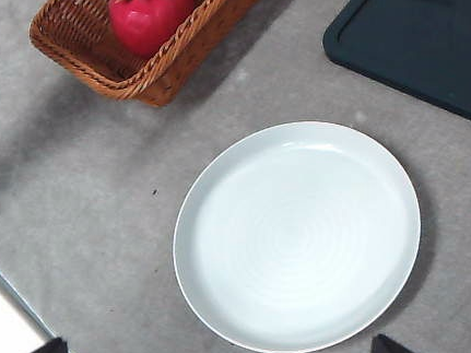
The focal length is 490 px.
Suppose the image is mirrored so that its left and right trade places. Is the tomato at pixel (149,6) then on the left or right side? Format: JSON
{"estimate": "right"}
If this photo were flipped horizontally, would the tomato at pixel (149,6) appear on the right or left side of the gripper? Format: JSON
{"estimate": "right"}
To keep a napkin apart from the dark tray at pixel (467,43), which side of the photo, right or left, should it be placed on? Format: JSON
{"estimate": "left"}
